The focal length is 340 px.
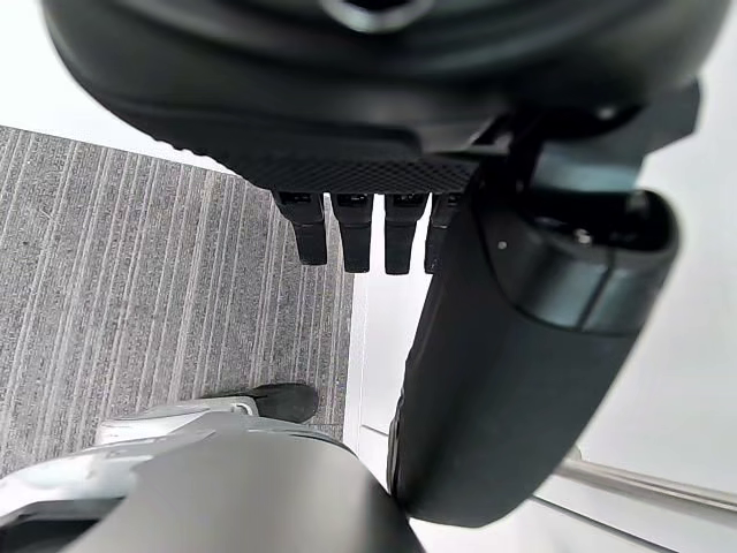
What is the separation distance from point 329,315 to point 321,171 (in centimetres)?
57.4

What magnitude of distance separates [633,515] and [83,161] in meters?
0.777

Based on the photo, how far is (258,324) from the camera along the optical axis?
23.38 inches

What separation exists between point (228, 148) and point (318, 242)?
9.2cm

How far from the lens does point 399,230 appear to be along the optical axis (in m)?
0.138

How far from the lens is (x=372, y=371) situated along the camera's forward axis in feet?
1.660

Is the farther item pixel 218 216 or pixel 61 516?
pixel 218 216

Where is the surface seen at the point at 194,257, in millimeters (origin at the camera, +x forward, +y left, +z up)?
(580, 321, 61)

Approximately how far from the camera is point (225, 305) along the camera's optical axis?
58.2 cm

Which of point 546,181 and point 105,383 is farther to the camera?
point 105,383

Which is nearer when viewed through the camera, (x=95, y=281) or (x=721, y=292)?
(x=721, y=292)

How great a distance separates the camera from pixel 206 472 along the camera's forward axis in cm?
7.3

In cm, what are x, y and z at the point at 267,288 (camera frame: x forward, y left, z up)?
(61.0, 20.7, 0.9)

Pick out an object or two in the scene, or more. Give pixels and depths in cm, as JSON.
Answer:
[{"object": "grey ribbed floor", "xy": [173, 287], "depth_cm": 56.3}]

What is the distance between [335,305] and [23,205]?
1.643 ft

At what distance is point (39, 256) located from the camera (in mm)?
510

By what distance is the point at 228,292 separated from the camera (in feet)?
1.929

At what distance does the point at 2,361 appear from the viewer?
0.466m
